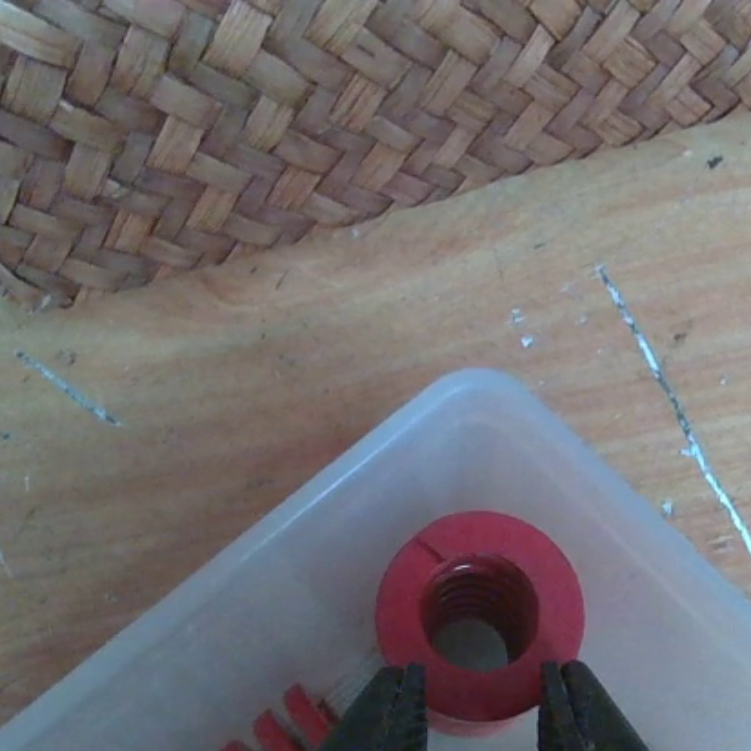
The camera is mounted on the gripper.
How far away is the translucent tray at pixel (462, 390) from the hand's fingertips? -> About 9.1 cm.
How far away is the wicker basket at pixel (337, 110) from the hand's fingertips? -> About 12.1 cm.
